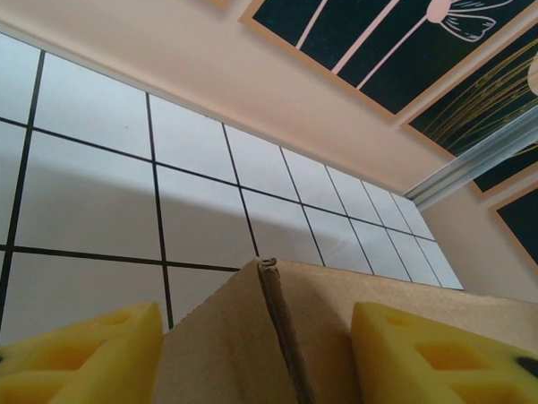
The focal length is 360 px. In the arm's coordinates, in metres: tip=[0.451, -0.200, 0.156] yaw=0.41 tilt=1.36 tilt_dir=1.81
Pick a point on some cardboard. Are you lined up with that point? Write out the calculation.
Cardboard: pixel (272, 310)
Where the gripper would land if lowered straight down: (255, 320)
Gap right in the picture ≈ -0.002 m
Gap up in the picture ≈ -0.001 m
Picture right, in the arm's axes = (cos(yaw), sin(yaw)) = (cos(0.41), sin(0.41)) = (0.917, 0.399)
Picture up, in the arm's axes = (-sin(yaw), cos(yaw)) = (-0.399, 0.917)
Move = gap right × picture right + gap up × picture up = -0.002 × (0.917, 0.399) + (-0.001) × (-0.399, 0.917) = (-0.001, -0.002) m
Target = tip + move = (0.451, -0.200) + (-0.001, -0.002) = (0.450, -0.202) m
Distance to move = √((-0.001)² + (-0.002)²) = 0.002 m
Lined up (within 0.02 m)? 0.002 < 0.02, so yes
